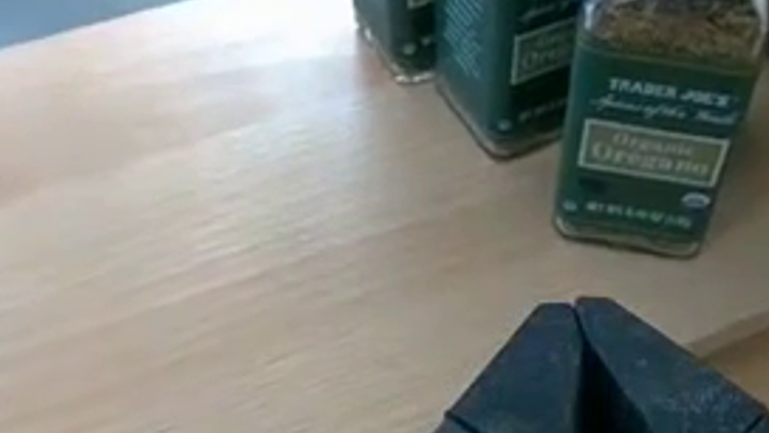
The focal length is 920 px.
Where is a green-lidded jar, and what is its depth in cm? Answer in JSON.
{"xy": [679, 35], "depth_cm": 20.1}
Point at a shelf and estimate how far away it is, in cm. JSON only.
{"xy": [275, 278], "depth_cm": 25.2}
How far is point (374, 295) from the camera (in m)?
0.249
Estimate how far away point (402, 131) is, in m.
0.290
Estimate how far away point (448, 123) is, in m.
0.293
